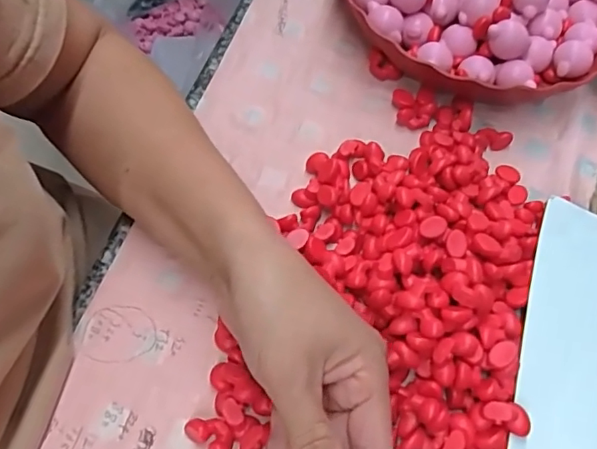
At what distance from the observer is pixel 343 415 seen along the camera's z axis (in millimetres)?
258

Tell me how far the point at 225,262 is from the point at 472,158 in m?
0.19

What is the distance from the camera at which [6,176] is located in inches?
9.15

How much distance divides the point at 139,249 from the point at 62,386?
0.284ft

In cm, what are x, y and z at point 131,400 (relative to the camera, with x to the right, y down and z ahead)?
(-9.0, 9.6, 30.7)

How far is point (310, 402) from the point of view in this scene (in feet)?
0.77

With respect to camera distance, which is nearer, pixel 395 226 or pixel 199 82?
pixel 395 226

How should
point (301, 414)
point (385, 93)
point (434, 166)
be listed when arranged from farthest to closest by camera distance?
1. point (385, 93)
2. point (434, 166)
3. point (301, 414)

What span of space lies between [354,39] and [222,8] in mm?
850

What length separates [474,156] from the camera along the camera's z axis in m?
0.35

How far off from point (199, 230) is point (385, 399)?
12.4 cm

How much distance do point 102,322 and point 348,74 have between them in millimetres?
247

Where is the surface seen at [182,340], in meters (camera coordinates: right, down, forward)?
(-0.066, 0.067, 0.320)

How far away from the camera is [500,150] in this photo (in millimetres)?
379

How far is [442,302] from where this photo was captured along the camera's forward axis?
0.29 meters

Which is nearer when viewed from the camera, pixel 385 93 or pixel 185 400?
pixel 185 400

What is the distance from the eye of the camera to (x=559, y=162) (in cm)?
37.4

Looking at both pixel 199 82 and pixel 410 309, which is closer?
pixel 410 309

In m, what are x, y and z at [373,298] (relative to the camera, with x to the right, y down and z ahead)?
(0.044, 0.042, 0.303)

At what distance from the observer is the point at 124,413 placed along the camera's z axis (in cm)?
30.4

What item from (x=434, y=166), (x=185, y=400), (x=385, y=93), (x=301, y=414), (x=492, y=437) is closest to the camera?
(x=301, y=414)

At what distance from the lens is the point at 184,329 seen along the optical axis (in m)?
0.32
